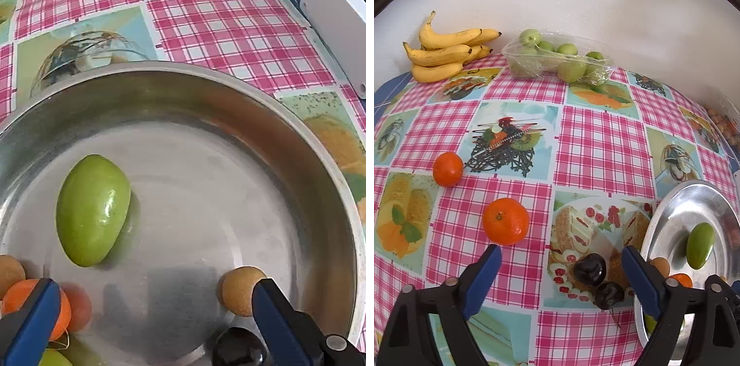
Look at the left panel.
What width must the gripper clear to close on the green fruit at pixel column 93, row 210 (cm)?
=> 3.7 cm.
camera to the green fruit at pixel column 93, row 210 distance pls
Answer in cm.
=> 14.0 cm.
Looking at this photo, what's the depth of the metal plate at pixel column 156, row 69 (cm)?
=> 16.1 cm.
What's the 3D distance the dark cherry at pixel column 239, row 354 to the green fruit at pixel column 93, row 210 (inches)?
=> 3.9 in.
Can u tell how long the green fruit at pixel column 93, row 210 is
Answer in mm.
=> 54 mm.
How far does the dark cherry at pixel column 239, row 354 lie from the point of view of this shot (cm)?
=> 12.6 cm.
